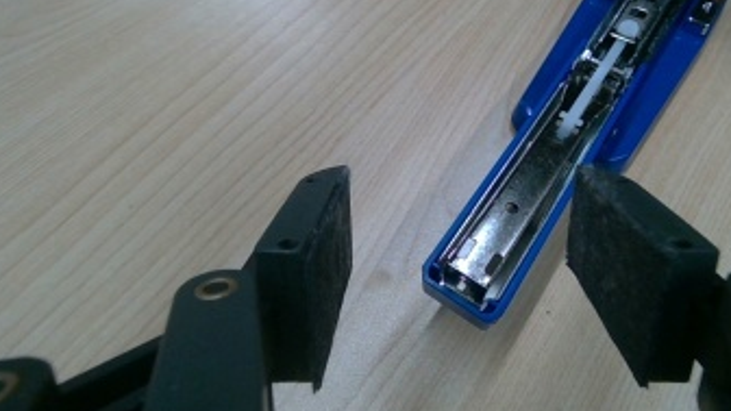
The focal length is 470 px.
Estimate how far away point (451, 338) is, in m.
0.158
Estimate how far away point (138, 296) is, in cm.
16.6
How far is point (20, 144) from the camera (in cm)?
19.9
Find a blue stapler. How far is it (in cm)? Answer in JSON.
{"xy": [634, 38], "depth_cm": 17.9}
